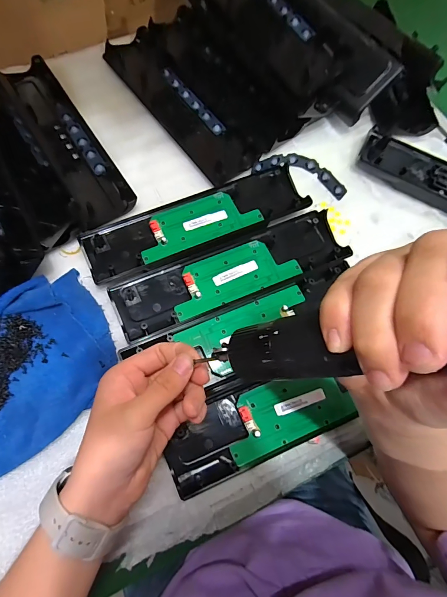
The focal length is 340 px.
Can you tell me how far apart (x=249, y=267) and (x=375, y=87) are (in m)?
0.256

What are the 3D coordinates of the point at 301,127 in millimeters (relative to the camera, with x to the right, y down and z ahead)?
(87, -201, 439)

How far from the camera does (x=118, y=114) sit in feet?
1.357

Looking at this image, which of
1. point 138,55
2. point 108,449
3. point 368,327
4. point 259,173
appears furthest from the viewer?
point 138,55

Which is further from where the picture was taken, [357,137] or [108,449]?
[357,137]

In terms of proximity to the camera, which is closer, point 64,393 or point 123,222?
point 64,393

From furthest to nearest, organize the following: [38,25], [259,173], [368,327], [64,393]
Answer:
[38,25], [259,173], [64,393], [368,327]

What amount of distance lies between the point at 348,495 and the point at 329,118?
50.2cm

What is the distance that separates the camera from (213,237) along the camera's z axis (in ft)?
1.205

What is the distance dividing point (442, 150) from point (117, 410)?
1.637 ft

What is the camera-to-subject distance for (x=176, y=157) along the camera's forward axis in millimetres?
405

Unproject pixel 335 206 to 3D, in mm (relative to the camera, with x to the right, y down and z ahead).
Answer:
(122, -101, 416)

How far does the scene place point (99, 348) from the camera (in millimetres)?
304

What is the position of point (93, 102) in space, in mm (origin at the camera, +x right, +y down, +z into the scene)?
(-164, -239, 412)

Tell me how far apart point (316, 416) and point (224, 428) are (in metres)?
0.083

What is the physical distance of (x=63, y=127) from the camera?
1.290ft

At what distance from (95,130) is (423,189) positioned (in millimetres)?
387

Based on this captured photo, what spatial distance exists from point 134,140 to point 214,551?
0.504 m

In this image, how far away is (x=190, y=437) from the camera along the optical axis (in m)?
0.292

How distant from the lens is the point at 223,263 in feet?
1.176

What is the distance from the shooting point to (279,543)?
14.49 inches

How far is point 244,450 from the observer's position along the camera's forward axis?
0.291 m

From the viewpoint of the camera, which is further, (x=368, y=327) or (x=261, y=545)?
(x=261, y=545)
